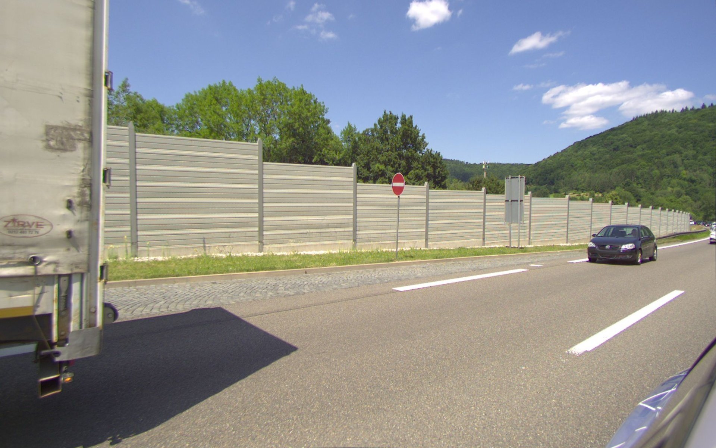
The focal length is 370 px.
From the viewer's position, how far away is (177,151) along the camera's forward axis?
1206cm

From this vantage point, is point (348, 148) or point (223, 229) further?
point (348, 148)

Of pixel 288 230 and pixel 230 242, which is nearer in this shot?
pixel 230 242

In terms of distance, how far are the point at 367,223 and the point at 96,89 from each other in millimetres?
13754

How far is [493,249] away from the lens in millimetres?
16669

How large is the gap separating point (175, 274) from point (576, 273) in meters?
10.8

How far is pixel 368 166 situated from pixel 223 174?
116 feet

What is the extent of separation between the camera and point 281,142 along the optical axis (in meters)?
37.7

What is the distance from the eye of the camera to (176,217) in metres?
12.1

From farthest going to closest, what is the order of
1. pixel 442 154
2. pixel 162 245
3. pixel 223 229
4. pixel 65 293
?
pixel 442 154
pixel 223 229
pixel 162 245
pixel 65 293

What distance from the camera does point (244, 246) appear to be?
1329 centimetres

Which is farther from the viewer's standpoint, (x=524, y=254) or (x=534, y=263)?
(x=524, y=254)

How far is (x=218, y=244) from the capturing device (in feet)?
42.0

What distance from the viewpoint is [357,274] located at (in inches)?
401

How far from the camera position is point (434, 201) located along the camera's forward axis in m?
17.7

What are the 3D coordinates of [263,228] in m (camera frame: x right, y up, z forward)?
(-3.30, -0.31, 13.62)

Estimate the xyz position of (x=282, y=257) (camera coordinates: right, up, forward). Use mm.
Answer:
(-2345, -1187, 12317)

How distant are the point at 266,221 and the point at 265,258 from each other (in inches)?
93.0

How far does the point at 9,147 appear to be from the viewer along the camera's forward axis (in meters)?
2.08

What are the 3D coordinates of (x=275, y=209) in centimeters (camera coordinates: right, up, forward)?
(-291, 36, 1379)

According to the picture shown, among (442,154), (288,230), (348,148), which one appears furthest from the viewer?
(442,154)

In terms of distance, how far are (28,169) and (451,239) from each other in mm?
17659

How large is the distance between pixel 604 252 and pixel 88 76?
1616 cm
